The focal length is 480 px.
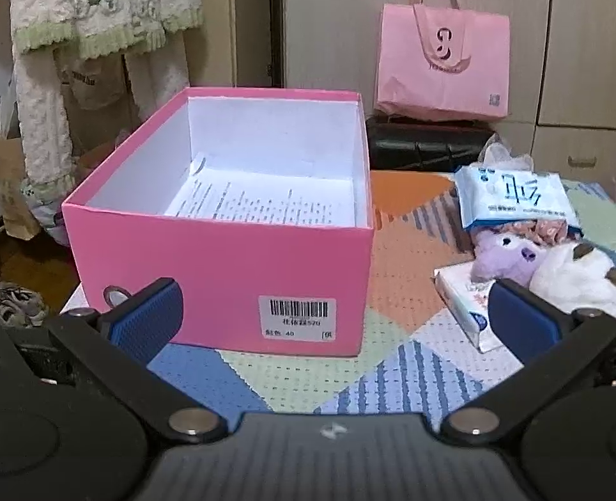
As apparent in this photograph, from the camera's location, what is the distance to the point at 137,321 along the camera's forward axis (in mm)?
116

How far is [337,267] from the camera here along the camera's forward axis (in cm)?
28.7

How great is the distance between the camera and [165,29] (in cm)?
108.0

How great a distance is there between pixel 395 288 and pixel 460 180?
0.443 feet

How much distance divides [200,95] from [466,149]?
0.694 metres

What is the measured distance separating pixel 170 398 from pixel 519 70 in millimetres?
1279

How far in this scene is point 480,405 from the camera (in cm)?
6.7

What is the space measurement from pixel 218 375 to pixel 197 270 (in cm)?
7.6

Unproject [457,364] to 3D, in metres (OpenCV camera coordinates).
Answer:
(0.105, 0.084, 0.325)

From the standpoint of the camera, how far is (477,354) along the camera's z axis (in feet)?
1.089

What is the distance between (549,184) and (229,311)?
0.336 meters

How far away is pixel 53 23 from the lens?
74.5 centimetres

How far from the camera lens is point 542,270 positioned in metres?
0.339

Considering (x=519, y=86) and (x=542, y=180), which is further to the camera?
(x=519, y=86)

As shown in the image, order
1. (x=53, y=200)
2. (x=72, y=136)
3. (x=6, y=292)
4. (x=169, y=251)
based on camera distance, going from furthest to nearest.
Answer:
1. (x=72, y=136)
2. (x=6, y=292)
3. (x=53, y=200)
4. (x=169, y=251)

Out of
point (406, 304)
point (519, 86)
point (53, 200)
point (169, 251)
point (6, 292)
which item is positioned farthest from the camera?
point (6, 292)

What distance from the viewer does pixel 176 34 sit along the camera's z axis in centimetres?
118.4

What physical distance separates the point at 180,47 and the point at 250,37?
0.222m

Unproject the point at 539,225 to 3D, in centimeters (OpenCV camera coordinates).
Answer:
(20.8, -1.7, 39.4)

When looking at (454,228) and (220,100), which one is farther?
(220,100)

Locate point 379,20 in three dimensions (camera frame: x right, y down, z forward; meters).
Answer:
(0.177, -0.565, 1.076)

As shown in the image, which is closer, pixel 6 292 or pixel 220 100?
pixel 220 100

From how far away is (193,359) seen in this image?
329 mm
